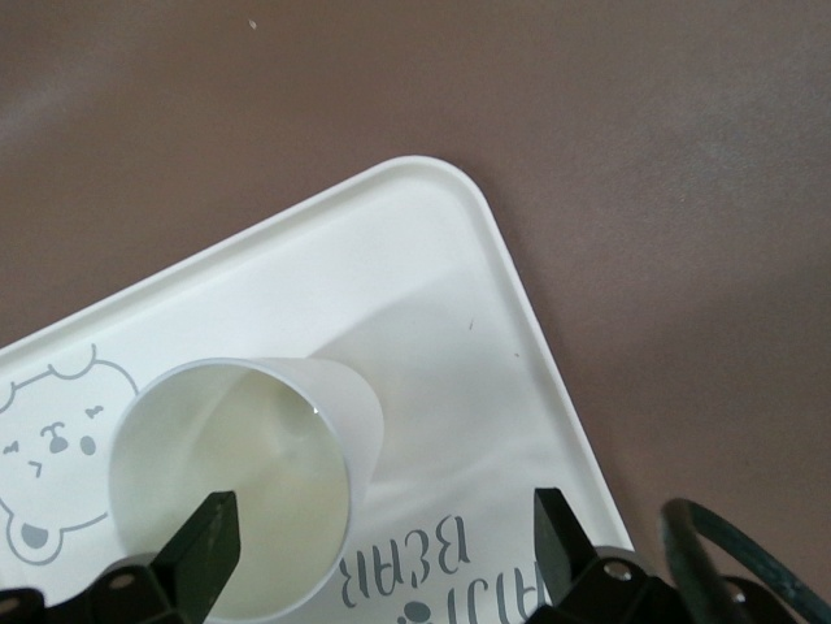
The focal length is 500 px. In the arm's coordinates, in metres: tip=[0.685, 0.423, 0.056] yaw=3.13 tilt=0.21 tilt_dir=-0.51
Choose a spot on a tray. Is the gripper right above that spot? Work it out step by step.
Tray: pixel (384, 276)
Going straight down, the gripper lands at: (416, 449)
Offset right in the image ≈ -0.012 m
Offset up in the image ≈ 0.075 m
Image right, in the arm's axes = (cos(yaw), sin(yaw)) = (cos(3.13), sin(3.13)) = (-1.000, 0.012)
Image up, in the arm's axes = (-sin(yaw), cos(yaw)) = (-0.012, -1.000)
Move = offset right × image right + offset up × image up = -0.012 × (-1.000, 0.012) + 0.075 × (-0.012, -1.000) = (0.011, -0.075) m
New position = tip + move = (0.685, 0.423) + (0.011, -0.075) = (0.696, 0.348) m
Length of the move = √(0.011² + (-0.075)²) = 0.076 m
Lined up (within 0.02 m)? 0.076 ≥ 0.02, so no
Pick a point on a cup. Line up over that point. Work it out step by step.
Cup: pixel (283, 432)
Going straight down, the gripper lands at: (416, 449)
Offset right in the image ≈ -0.056 m
Offset up in the image ≈ 0.008 m
Image right, in the arm's axes = (cos(yaw), sin(yaw)) = (cos(3.13), sin(3.13)) = (-1.000, 0.012)
Image up, in the arm's axes = (-sin(yaw), cos(yaw)) = (-0.012, -1.000)
Move = offset right × image right + offset up × image up = -0.056 × (-1.000, 0.012) + 0.008 × (-0.012, -1.000) = (0.056, -0.009) m
New position = tip + move = (0.685, 0.423) + (0.056, -0.009) = (0.741, 0.414) m
Length of the move = √(0.056² + (-0.009)²) = 0.057 m
Already lined up (within 0.02 m)? 0.057 ≥ 0.02, so no
